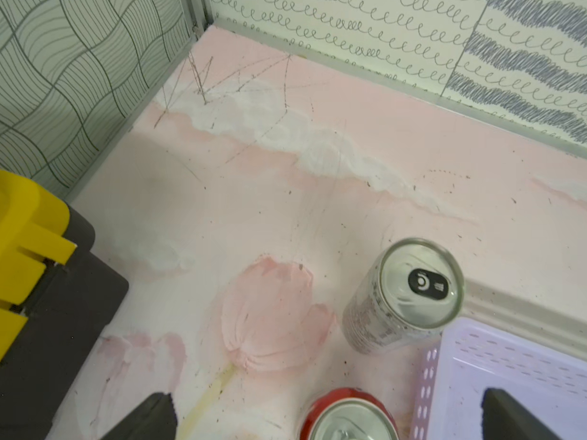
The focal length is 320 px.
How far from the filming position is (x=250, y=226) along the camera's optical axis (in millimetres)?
362

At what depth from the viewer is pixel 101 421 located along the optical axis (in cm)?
28.6

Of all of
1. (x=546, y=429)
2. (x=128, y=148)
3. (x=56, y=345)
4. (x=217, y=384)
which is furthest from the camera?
(x=128, y=148)

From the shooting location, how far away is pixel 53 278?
20.6cm

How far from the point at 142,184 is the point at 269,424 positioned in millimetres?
274

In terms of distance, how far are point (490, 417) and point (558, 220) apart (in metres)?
0.393

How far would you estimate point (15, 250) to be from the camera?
18.8 centimetres

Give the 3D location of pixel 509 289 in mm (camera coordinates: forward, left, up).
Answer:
(329, -240, -71)

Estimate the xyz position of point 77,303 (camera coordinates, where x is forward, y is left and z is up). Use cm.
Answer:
(25.5, 15.8, -5.8)

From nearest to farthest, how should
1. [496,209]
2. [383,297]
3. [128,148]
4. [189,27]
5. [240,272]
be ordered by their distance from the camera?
[383,297], [240,272], [496,209], [128,148], [189,27]

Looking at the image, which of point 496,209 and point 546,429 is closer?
point 546,429

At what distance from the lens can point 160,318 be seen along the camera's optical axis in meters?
0.322

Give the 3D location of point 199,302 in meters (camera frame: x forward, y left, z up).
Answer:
(0.327, 0.091, -0.077)

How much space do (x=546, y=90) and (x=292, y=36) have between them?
0.369 meters

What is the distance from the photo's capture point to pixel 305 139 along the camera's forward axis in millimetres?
413

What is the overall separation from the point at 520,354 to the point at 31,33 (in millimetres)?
515

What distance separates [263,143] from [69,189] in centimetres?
24.8

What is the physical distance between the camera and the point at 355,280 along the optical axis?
33.5 centimetres

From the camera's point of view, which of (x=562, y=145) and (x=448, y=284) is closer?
(x=448, y=284)

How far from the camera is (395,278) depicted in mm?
188

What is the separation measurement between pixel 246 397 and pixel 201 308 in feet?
0.293

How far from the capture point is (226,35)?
0.492 metres

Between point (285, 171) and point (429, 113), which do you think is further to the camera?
point (429, 113)
